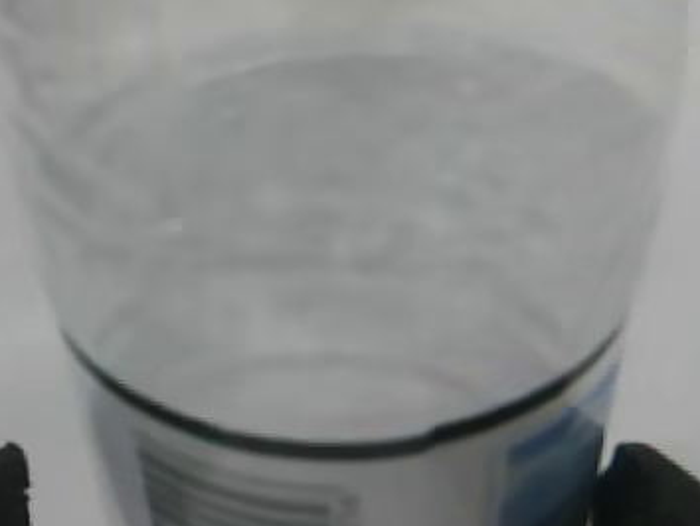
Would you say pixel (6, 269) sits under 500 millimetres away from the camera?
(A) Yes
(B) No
(A)
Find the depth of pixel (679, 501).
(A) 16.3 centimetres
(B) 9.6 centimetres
(B)
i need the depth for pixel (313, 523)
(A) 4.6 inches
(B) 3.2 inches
(B)
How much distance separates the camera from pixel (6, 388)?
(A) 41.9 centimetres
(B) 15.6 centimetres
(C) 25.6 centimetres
(C)
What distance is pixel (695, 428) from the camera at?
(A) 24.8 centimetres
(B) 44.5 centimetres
(A)
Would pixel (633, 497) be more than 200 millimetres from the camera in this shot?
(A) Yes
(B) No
(B)
